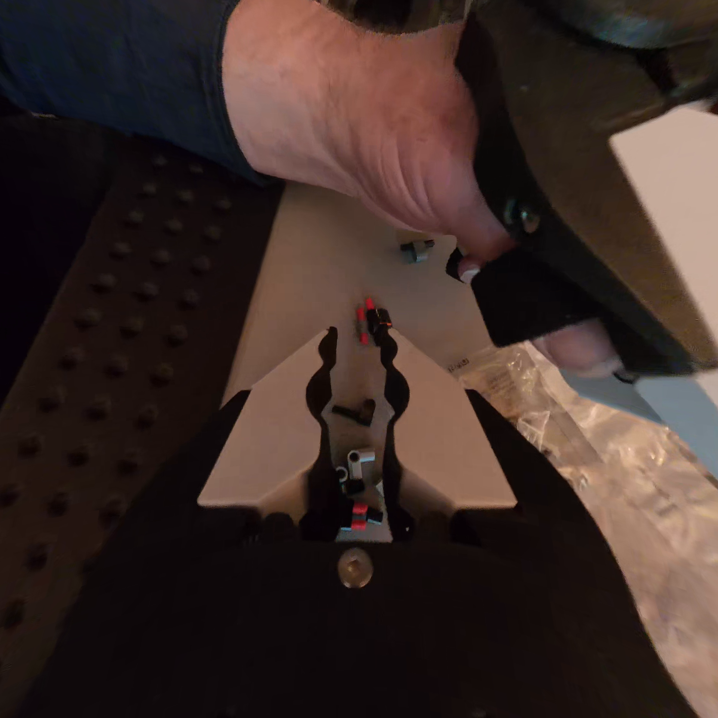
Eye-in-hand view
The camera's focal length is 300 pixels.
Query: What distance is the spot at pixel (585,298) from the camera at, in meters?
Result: 0.060
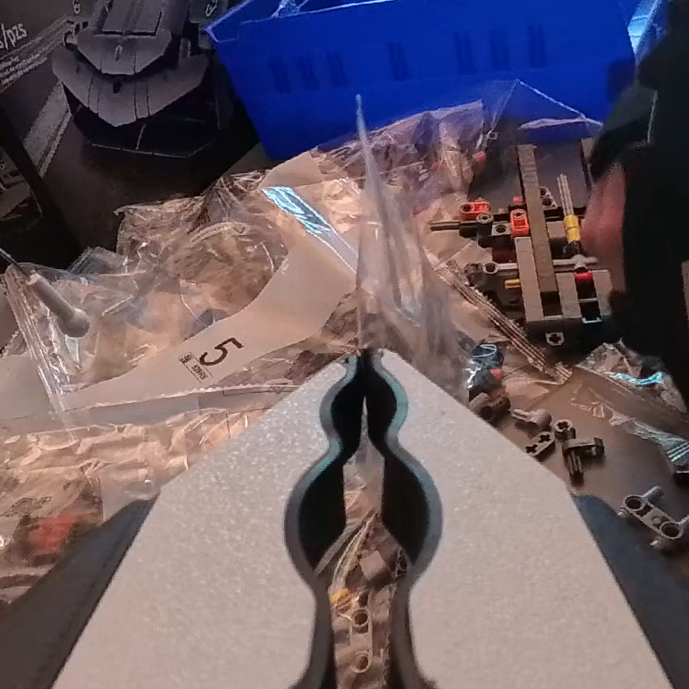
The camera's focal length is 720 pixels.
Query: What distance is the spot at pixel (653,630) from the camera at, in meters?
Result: 0.072
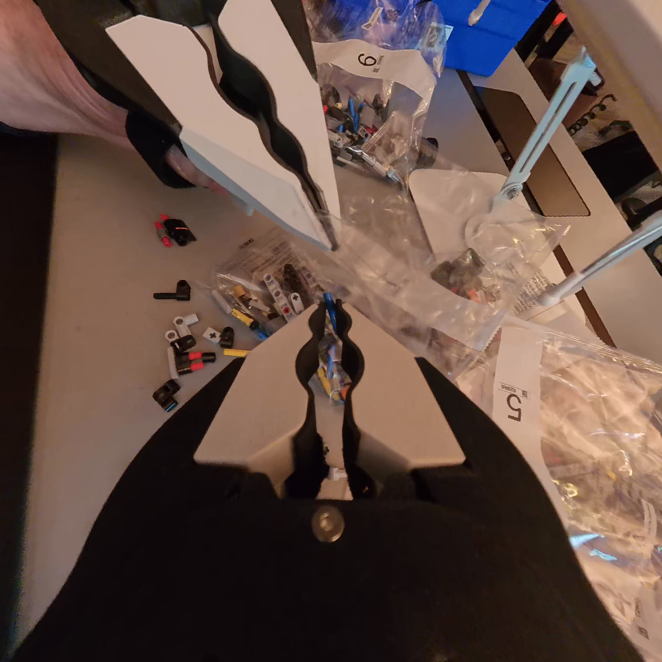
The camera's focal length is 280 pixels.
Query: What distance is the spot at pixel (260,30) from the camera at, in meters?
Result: 0.107
